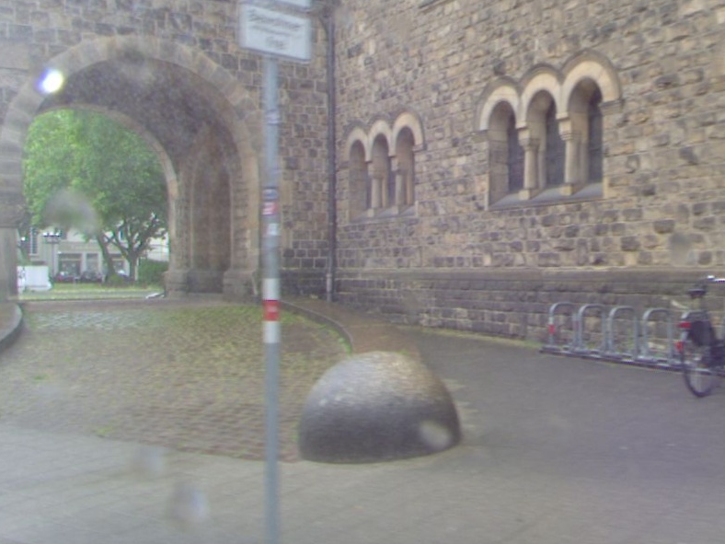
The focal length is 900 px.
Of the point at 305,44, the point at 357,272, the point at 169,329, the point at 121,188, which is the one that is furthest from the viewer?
the point at 121,188

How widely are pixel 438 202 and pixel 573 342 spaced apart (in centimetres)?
462

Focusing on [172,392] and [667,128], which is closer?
[172,392]

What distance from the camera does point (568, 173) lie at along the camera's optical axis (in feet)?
43.0

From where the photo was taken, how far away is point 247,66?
19.3m

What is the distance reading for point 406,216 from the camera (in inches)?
684

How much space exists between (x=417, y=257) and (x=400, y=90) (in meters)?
3.18

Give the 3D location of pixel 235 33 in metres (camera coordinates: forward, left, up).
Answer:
(4.05, 0.54, 1.00)

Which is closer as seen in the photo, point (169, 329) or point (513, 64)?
point (513, 64)

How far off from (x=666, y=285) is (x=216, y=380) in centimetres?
556

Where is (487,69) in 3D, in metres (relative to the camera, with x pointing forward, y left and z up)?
(14.84, -2.08, 3.24)

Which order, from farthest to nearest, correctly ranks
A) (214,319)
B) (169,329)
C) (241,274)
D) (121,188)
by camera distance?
(121,188), (241,274), (214,319), (169,329)

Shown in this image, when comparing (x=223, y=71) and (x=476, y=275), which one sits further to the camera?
(x=223, y=71)

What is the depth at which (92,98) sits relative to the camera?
23963 mm

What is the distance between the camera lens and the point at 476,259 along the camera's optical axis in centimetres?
1511

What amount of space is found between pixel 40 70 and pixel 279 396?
34.8ft

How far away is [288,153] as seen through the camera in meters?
19.8

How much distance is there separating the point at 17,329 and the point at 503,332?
728 cm

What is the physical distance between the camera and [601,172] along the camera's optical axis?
42.5 ft

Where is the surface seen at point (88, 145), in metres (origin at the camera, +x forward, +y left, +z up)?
(68.36, 19.24, 8.72)

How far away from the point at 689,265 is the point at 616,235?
1379 mm

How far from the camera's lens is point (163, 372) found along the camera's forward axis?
1146 cm

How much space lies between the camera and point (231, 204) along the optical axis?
2376 centimetres
